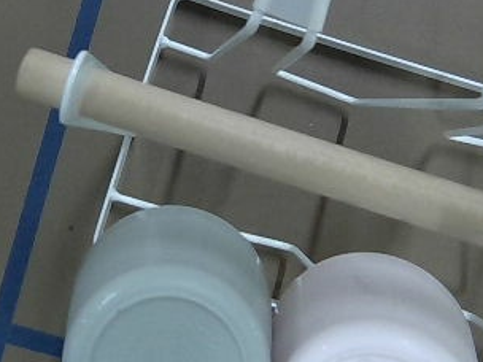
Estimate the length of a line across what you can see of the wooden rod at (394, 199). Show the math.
Actual size ≈ 1.3 cm
Opposite edges: (389, 217), (405, 167)
Size in the image = √((405 − 389)² + (217 − 167)²) = 52 px
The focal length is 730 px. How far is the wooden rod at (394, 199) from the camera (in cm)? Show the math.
Distance from the camera = focal length × actual size ÷ size in the image = 730 × 1.3 ÷ 52 = 18.2 cm
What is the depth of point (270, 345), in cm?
20.8
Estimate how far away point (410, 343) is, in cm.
19.7
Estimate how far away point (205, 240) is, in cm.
23.8
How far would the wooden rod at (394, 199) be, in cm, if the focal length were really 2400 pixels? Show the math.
Distance from the camera = focal length × actual size ÷ size in the image = 2400 × 1.3 ÷ 52 = 60.0 cm
